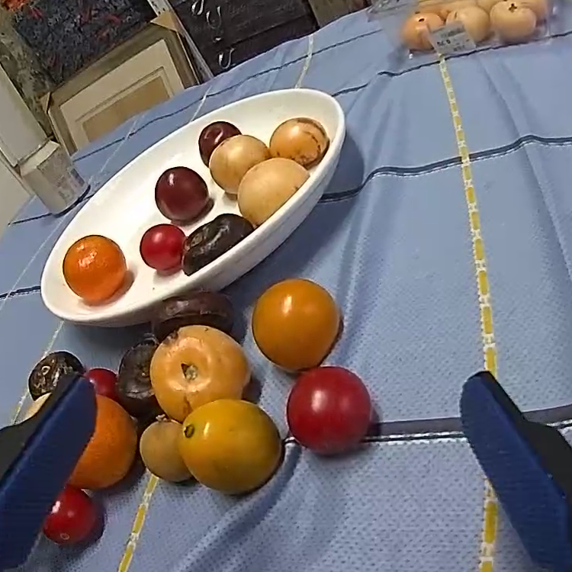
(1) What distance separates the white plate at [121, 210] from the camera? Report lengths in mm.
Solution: Approx. 412mm
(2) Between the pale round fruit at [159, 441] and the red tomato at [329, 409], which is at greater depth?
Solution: The pale round fruit
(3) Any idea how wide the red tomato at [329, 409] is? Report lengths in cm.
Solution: Approx. 3.0cm
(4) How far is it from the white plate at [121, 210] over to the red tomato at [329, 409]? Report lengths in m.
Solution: Approx. 0.317m
